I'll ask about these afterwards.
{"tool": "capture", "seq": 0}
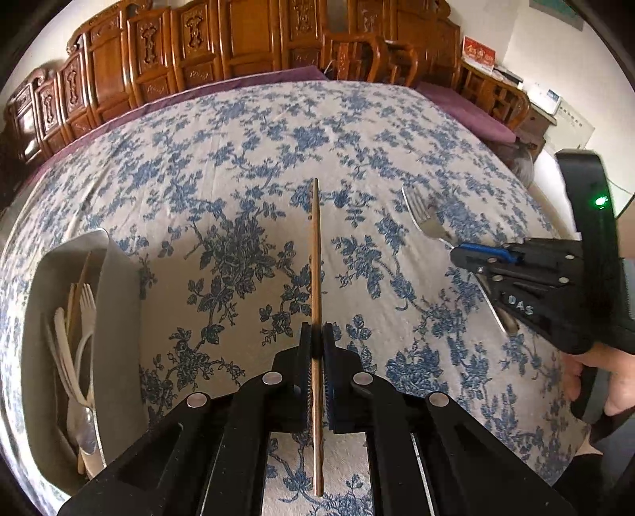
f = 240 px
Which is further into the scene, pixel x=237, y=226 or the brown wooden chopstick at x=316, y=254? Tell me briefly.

The more distant is pixel x=237, y=226.

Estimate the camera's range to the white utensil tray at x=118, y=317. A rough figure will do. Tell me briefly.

Roughly 5in.

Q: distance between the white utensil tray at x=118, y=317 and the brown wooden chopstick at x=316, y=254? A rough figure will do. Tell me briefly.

Roughly 6in.

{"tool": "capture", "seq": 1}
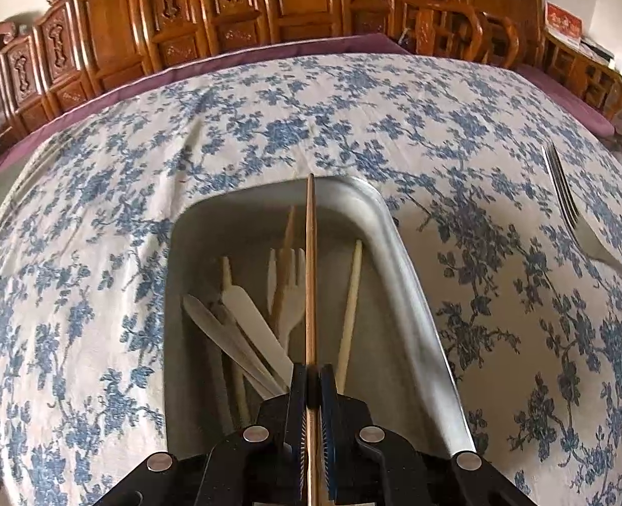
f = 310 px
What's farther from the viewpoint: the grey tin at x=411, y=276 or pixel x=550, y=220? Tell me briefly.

Pixel x=550, y=220 is farther.

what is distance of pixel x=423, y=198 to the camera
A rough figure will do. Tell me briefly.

Pixel x=423, y=198 sits about 10in away.

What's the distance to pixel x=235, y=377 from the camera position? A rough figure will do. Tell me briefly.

The camera is 6in from pixel x=235, y=377.

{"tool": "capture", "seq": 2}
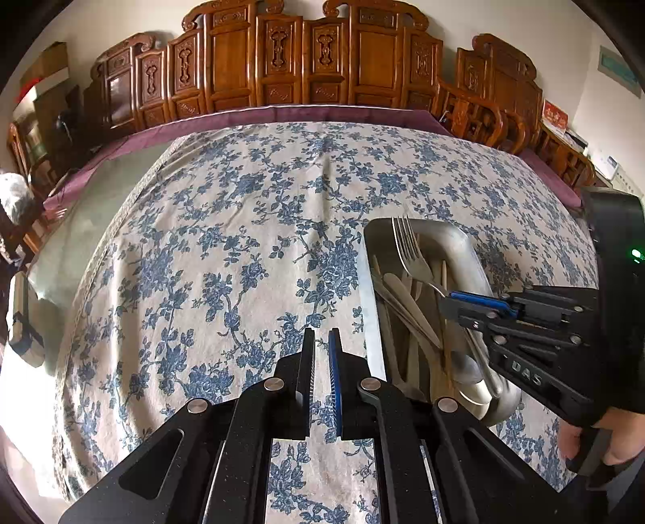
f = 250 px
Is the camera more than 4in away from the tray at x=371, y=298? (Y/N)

Y

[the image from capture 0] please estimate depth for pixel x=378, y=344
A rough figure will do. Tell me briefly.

6in from the camera.

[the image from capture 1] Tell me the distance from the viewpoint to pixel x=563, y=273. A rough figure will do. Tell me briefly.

It's about 8in away.

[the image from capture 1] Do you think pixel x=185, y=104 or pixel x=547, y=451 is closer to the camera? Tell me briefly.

The nearer one is pixel x=547, y=451.

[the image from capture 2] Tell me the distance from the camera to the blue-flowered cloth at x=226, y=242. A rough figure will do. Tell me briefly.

11in.

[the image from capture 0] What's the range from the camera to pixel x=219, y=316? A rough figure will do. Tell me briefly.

Looks like 7in.

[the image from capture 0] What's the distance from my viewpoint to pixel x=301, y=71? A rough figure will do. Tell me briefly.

The depth is 31in.

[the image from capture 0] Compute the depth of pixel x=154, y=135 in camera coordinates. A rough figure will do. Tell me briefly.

Approximately 12in.

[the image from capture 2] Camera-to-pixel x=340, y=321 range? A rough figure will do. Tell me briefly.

Somewhere near 9in.

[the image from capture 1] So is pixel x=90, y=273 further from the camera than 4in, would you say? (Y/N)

Y

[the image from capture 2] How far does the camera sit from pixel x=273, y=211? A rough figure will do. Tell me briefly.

13in or so.

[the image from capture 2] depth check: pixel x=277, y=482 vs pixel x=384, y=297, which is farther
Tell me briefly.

Pixel x=384, y=297 is farther.

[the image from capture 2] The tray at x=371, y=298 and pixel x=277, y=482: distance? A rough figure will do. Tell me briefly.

Somewhere around 7in.

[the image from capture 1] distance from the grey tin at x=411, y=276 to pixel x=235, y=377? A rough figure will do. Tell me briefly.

Somewhere around 4in.

